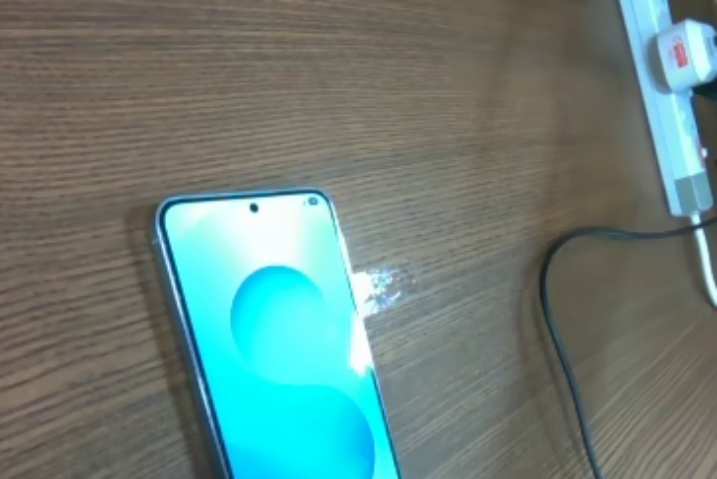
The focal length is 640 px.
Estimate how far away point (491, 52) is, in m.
0.361
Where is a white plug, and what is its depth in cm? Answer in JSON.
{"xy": [688, 52], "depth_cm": 49.2}
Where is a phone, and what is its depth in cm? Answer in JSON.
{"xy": [255, 257], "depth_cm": 21.6}
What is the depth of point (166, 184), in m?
0.204
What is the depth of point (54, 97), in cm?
18.2
